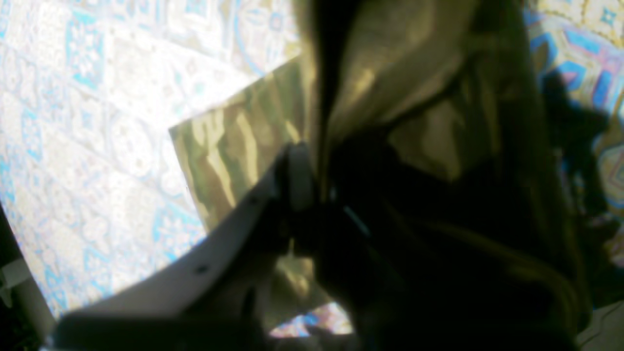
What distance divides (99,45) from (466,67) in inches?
13.91

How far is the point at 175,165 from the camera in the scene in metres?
0.286

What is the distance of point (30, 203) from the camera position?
1.526 ft

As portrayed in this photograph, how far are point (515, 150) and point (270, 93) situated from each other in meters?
0.161

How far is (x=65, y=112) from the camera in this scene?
0.346 m

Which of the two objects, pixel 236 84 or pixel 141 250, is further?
pixel 141 250

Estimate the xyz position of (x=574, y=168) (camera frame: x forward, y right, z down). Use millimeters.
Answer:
(143, 142, -4)

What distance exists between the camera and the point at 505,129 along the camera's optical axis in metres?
0.143

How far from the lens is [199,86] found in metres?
0.245

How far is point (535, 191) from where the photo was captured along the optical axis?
0.145 m

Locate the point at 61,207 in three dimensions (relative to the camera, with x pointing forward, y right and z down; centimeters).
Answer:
(42.1, -39.8, 5.0)

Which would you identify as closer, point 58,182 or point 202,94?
point 202,94

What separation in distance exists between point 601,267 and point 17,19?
2.072 feet

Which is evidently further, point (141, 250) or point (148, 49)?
point (141, 250)

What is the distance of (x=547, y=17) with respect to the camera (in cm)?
14.1

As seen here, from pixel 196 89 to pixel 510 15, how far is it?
0.779 feet

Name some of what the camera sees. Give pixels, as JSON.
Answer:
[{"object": "T-shirt", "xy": [234, 146]}]

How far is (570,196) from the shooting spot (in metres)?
0.146
